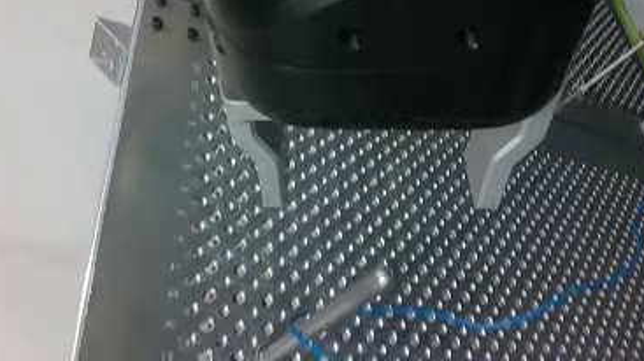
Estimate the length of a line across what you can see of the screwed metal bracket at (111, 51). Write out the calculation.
Actual size ≈ 2.7 cm
Edges: (92, 48), (126, 54)
Size in pixels = √((126 − 92)² + (54 − 48)²) = 35 px
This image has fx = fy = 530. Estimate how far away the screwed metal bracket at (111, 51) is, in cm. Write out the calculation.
Distance from the camera = focal length × actual size / size in pixels = 530 × 2.7 / 35 = 40.9 cm
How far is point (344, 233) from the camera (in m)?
0.43
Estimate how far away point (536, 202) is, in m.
0.57
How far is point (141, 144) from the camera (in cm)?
39.0
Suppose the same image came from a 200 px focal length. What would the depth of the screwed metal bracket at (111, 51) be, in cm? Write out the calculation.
Distance from the camera = focal length × actual size / size in pixels = 200 × 2.7 / 35 = 15.4 cm
